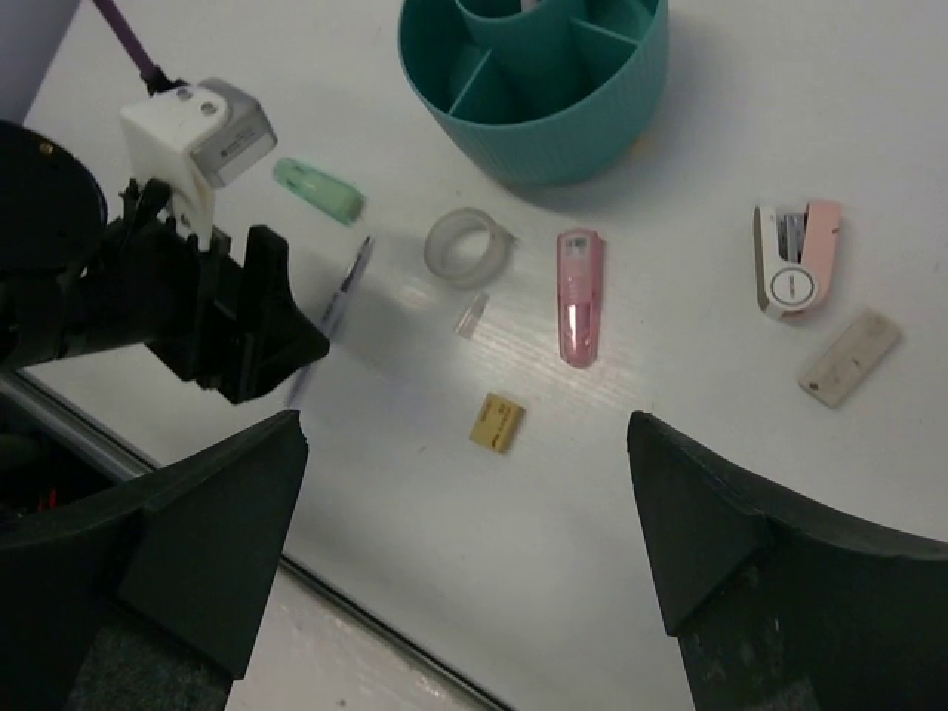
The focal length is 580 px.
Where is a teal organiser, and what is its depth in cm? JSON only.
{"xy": [544, 92], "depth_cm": 34.1}
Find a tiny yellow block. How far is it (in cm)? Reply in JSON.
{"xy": [495, 428], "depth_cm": 35.9}
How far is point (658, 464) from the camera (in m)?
0.12
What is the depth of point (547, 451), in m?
0.36
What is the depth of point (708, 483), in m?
0.10
